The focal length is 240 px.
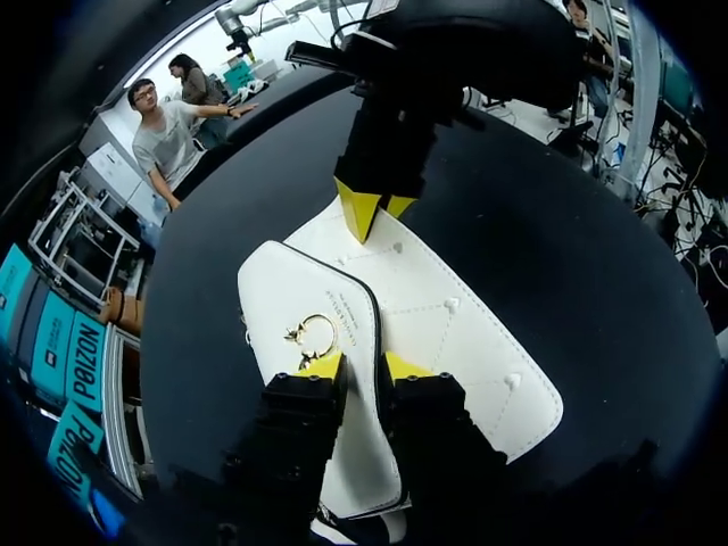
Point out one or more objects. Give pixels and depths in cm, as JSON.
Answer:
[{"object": "gold clasp", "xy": [313, 336], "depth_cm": 13.0}]

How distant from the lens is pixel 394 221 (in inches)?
5.68

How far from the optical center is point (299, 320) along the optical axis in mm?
140

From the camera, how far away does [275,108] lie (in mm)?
757

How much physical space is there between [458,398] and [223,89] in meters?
5.013

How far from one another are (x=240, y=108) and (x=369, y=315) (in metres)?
1.349

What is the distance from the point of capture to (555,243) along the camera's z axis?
0.492ft

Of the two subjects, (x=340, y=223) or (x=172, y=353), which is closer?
(x=340, y=223)

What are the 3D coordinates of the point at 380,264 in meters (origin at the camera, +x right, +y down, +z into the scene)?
(0.010, -0.004, 0.145)

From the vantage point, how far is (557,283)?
0.136m

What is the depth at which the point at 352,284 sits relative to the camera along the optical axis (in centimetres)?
13.4

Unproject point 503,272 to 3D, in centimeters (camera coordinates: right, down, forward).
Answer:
(10.4, 0.1, 15.8)

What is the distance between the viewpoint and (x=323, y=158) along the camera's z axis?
32.1 cm

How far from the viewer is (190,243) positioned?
14.14 inches

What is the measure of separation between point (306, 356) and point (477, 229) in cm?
16.1

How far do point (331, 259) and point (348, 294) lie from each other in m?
0.037

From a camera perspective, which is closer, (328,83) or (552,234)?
(552,234)

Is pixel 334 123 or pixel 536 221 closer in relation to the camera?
pixel 536 221
